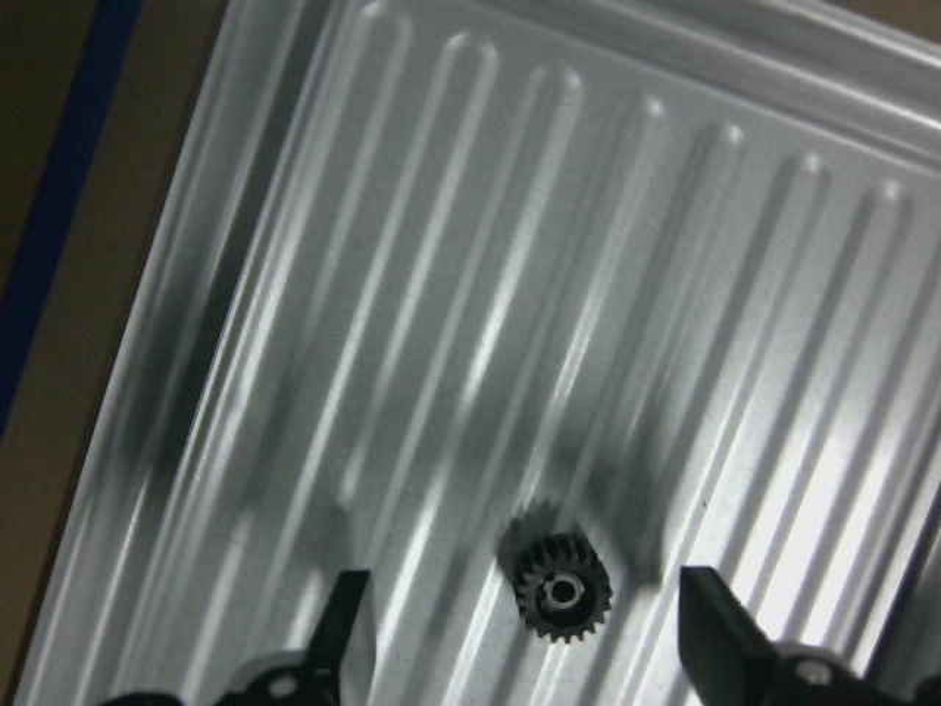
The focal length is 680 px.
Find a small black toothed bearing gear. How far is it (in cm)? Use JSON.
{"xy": [560, 577], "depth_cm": 15.9}
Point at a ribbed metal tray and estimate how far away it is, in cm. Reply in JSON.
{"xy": [593, 264], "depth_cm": 15.9}
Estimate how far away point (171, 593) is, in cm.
16.4
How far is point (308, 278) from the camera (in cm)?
15.9
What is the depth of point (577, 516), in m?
0.163
